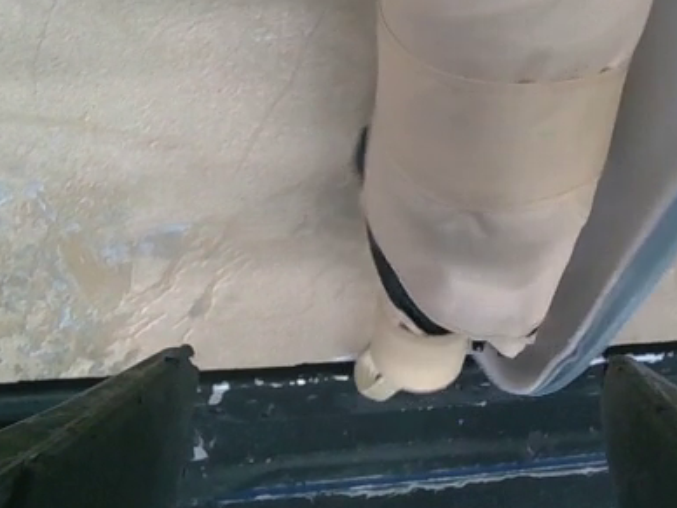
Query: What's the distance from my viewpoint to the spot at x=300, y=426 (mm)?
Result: Close to 289 mm.
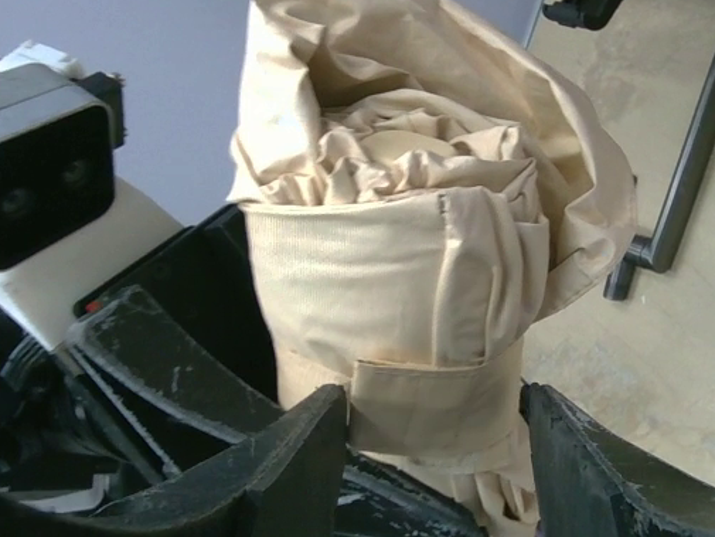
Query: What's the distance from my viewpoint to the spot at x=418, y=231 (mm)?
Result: Close to 117 mm.
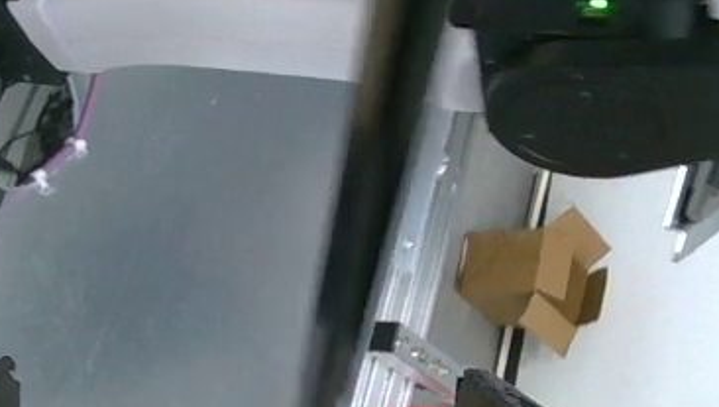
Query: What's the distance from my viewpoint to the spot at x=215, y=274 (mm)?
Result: Close to 628 mm.
